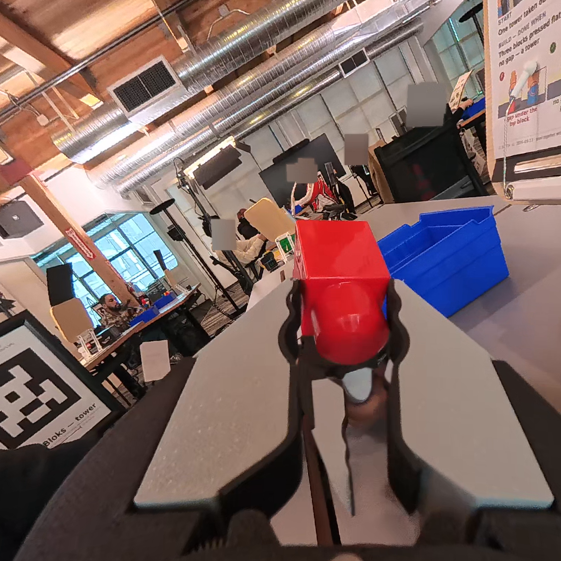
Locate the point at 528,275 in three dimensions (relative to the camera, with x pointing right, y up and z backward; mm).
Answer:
(331, 5, -448)

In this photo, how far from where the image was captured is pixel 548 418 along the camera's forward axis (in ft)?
0.217

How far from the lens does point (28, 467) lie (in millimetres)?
442

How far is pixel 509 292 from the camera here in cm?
44.3

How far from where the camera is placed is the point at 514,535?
0.159 ft

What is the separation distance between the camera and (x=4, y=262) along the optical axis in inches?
220.45

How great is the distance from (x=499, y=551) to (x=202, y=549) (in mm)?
46

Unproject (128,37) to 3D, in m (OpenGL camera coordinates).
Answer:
(-1.296, 2.172, -4.033)

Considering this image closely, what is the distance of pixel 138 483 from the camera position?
0.067 meters

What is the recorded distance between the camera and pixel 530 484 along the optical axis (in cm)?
5.5

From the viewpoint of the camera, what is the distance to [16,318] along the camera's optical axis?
91.4 centimetres

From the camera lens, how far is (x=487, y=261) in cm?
46.7

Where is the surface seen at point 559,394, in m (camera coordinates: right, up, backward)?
(0.228, -0.093, -0.261)
